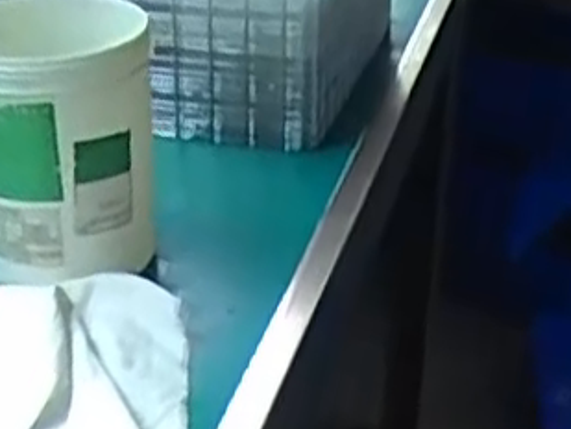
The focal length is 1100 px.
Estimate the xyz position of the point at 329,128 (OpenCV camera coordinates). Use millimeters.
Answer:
(29, -57, 729)

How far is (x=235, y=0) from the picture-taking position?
0.685m

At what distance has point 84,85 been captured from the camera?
1.718 ft

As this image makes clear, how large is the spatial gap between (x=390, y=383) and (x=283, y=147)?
69.1 cm

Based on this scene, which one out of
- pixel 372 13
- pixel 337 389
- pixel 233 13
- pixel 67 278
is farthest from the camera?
pixel 337 389

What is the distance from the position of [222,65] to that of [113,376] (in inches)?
10.40

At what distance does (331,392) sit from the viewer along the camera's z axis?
1340 mm

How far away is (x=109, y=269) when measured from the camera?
22.37 inches

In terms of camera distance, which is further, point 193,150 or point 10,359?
point 193,150

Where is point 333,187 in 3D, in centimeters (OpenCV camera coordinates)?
(3.1, -1.8, 72.7)

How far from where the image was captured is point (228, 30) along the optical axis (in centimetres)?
69.5

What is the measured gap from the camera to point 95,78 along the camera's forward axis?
20.76 inches

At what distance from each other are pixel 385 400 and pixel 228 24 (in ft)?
2.537

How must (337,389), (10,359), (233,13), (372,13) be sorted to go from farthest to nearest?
(337,389) → (372,13) → (233,13) → (10,359)

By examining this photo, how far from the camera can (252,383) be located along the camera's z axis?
813 mm

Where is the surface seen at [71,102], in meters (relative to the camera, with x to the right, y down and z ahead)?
(-0.103, -0.054, 0.522)

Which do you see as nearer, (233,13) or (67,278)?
(67,278)

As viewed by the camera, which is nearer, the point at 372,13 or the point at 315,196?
the point at 315,196

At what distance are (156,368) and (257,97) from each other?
24.8cm

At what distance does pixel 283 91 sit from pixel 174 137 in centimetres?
8.7

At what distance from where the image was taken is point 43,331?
52.2 cm

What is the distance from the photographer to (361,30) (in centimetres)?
82.0

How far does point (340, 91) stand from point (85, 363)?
29.7cm
